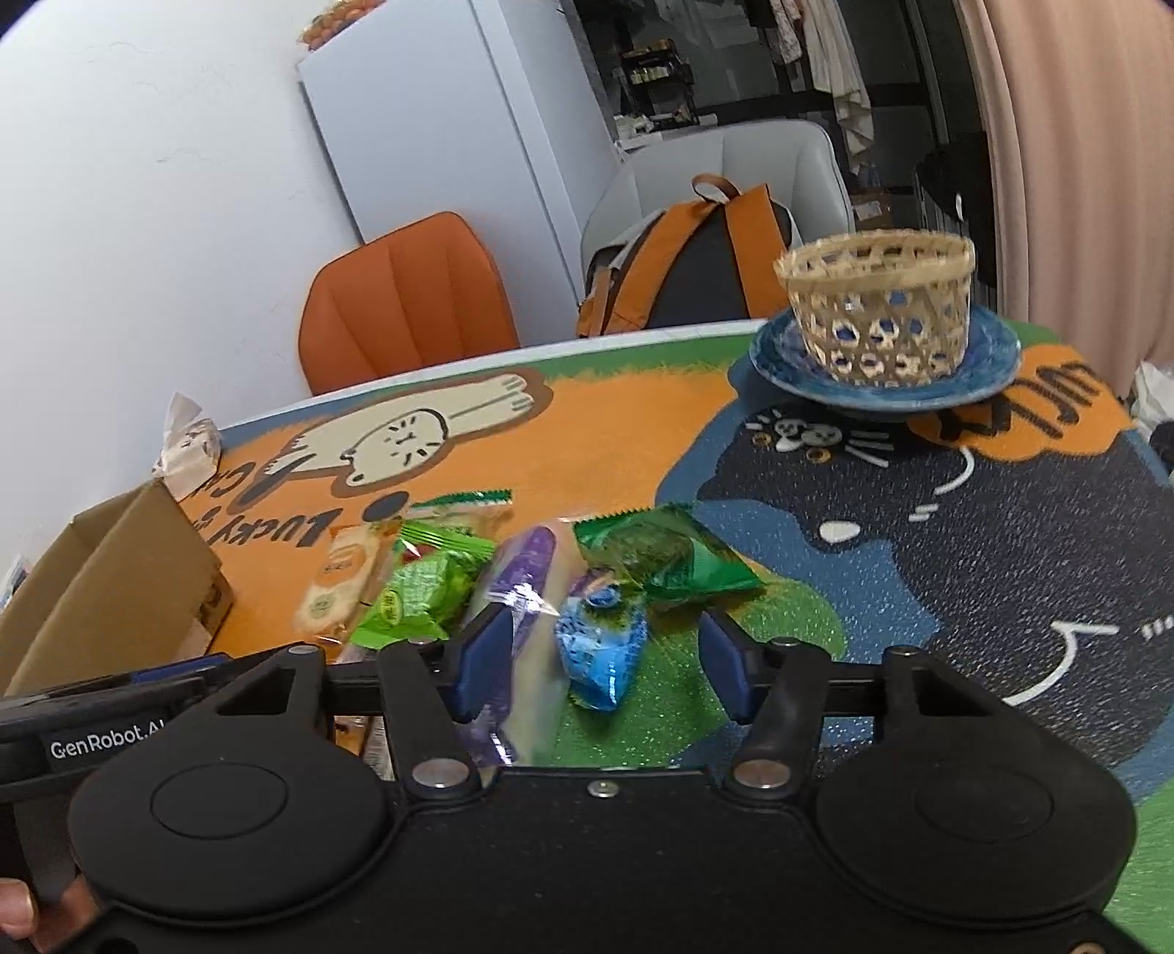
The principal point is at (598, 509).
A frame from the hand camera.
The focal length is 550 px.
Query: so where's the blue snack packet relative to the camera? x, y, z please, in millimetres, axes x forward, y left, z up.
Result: (171, 0, -47)
